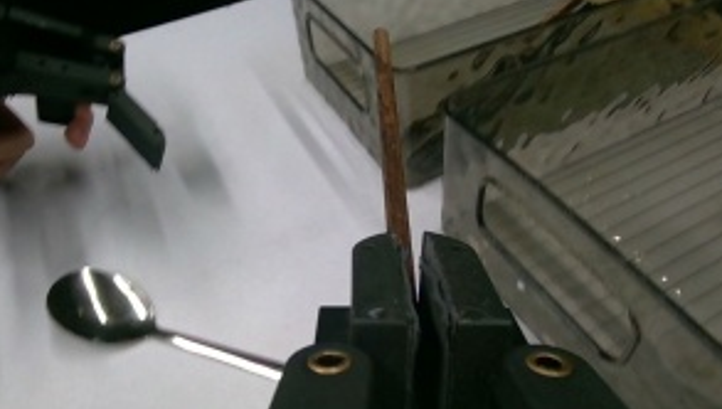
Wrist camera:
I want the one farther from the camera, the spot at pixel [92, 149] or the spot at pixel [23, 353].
the spot at pixel [92, 149]
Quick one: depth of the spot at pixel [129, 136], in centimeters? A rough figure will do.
28 centimeters
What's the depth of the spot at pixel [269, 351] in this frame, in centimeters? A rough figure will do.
24 centimeters
